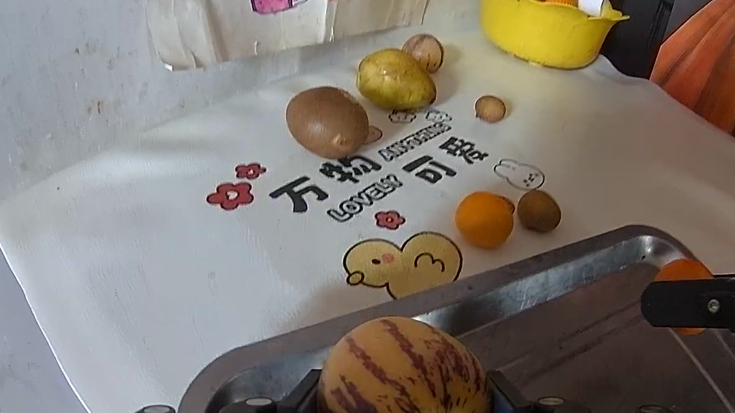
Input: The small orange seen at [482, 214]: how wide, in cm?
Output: About 4 cm, judging by the image.
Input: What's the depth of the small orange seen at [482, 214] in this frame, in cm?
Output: Approximately 27 cm.
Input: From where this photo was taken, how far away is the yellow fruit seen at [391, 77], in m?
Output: Looks like 0.38 m.
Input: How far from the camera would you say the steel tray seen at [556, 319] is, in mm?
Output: Around 237 mm.
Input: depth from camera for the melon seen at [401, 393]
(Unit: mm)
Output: 113 mm, roughly.
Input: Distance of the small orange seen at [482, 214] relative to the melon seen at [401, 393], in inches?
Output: approx 7 in
